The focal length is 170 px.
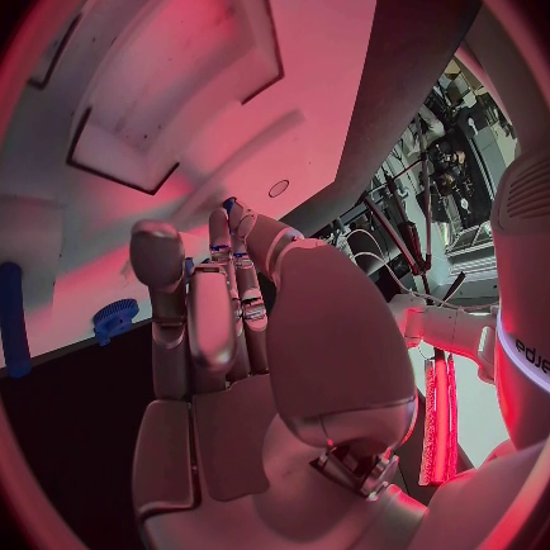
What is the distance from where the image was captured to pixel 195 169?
8.7 centimetres

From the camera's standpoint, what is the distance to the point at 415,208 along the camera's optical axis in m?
1.908

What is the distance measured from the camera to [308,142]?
123 millimetres

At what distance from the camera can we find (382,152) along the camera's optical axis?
0.761 ft

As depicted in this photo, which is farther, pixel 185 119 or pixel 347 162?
pixel 347 162

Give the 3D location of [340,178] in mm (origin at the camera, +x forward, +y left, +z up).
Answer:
(249, -106, 126)

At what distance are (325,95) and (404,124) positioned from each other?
19.6cm

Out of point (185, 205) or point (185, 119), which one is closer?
point (185, 119)

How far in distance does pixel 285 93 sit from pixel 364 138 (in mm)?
147

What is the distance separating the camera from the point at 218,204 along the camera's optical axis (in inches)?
4.96

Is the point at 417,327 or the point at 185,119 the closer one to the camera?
the point at 185,119

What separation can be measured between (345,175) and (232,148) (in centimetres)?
22.2

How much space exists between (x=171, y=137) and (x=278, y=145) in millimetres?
74

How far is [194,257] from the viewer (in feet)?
0.608

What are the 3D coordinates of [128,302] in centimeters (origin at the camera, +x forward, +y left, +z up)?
(16.6, 18.1, -2.7)

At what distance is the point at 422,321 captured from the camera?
34.9cm

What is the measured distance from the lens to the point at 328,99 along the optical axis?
8.9cm

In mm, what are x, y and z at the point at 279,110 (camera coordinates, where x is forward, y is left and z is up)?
(82, -2, 76)

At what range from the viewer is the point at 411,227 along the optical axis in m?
0.522

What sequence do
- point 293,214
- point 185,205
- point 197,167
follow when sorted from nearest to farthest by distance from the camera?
point 197,167
point 185,205
point 293,214

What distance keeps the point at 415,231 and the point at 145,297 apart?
2.615 ft

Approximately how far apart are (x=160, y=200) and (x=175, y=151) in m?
0.047

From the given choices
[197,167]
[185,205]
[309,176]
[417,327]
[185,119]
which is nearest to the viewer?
[185,119]
